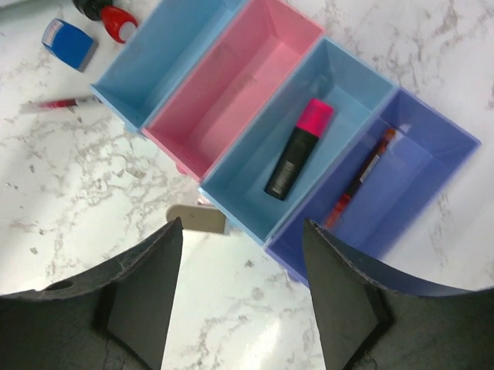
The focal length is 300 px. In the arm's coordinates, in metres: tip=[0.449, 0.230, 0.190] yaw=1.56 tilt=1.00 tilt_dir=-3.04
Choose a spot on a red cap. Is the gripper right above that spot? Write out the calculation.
Red cap: at (314, 119)
Spot straight below the gripper: (273, 225)
Gap right in the picture ≈ 0.045 m
Gap up in the picture ≈ 0.102 m
Picture right, in the arm's axes = (cos(yaw), sin(yaw)) = (cos(1.56), sin(1.56)) = (0.011, 1.000)
Picture up, in the arm's axes = (-sin(yaw), cos(yaw)) = (-1.000, 0.011)
Move = gap right · picture right + gap up · picture up = 0.045 · (0.011, 1.000) + 0.102 · (-1.000, 0.011) = (-0.102, 0.046) m
Target = tip + move = (0.449, 0.230) + (-0.102, 0.046) = (0.347, 0.276) m
Length of the move = √((-0.102)² + 0.046²) = 0.112 m
Lined up (within 0.02 m)? 0.112 ≥ 0.02, so no
